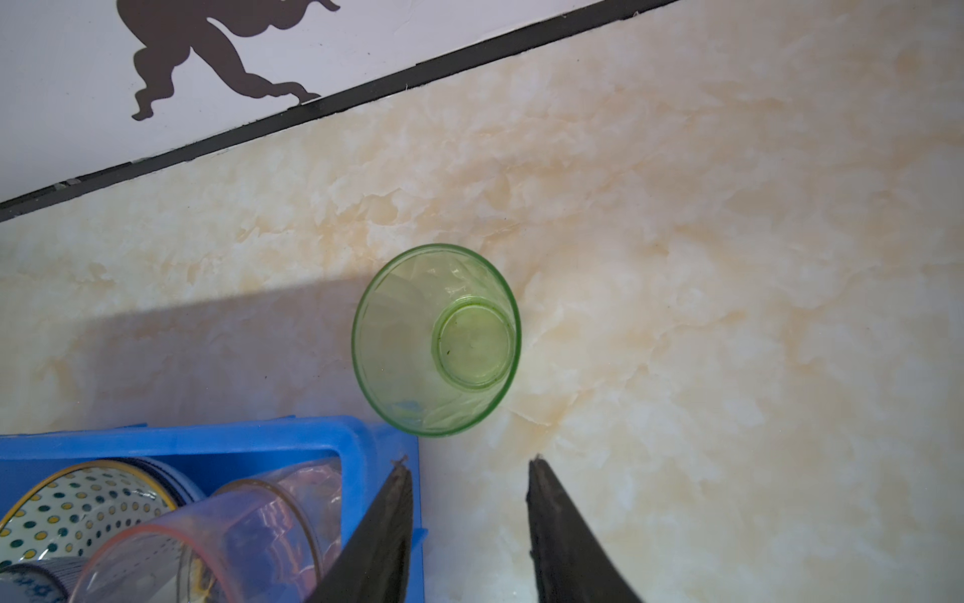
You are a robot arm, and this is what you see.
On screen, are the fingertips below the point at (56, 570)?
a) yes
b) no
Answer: b
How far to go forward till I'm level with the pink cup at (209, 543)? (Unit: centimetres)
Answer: 0.6 centimetres.
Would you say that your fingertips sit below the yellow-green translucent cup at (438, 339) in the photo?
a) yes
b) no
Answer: a
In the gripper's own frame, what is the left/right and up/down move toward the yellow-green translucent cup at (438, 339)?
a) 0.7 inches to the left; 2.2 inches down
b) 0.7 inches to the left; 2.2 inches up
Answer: a
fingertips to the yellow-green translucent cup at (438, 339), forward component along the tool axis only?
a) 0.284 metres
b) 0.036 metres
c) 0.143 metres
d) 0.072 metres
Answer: c
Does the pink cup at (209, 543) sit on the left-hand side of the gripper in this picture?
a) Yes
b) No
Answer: a
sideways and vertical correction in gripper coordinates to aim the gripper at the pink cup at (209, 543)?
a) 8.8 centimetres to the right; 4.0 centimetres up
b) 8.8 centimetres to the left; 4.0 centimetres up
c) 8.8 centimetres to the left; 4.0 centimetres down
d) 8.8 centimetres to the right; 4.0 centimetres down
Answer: c
